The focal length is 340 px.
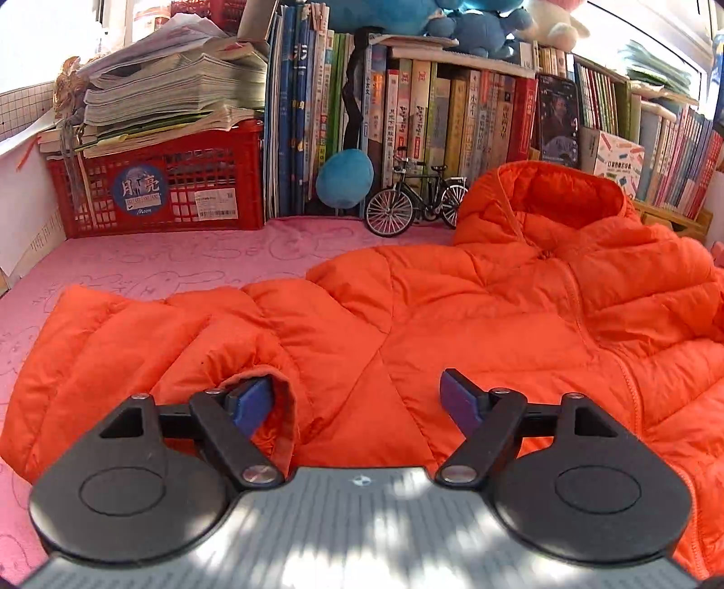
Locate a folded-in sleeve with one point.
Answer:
(285, 419)

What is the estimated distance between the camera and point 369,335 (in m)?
0.213

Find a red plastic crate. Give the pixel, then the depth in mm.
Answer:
(181, 190), 385 mm

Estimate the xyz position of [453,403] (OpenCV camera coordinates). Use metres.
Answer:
(0.038, 0.045, 0.131)

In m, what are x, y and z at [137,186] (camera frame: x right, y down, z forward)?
(-0.309, -0.149, 0.377)

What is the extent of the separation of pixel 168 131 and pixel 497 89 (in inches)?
16.08

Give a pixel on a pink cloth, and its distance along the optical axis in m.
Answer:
(159, 258), 0.343 m

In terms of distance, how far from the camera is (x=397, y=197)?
404mm

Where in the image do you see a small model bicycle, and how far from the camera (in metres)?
[414, 200], 0.400 metres

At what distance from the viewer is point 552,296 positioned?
0.232 meters

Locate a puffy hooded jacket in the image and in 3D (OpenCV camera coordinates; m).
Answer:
(453, 317), at (0.063, 0.016, 0.224)

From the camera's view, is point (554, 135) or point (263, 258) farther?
point (554, 135)

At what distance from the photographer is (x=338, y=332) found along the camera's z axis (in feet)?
0.675

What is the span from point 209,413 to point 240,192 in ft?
1.189

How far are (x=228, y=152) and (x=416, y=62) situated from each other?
0.856 feet

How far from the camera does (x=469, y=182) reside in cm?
44.5

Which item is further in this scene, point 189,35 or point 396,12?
point 396,12

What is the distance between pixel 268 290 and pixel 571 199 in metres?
0.356

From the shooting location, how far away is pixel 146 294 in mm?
282

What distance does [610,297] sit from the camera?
0.223m

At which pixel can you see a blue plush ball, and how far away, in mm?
[345,178], 378 mm

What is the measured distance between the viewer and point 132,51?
0.252 metres

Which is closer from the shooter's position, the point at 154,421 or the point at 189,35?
the point at 154,421
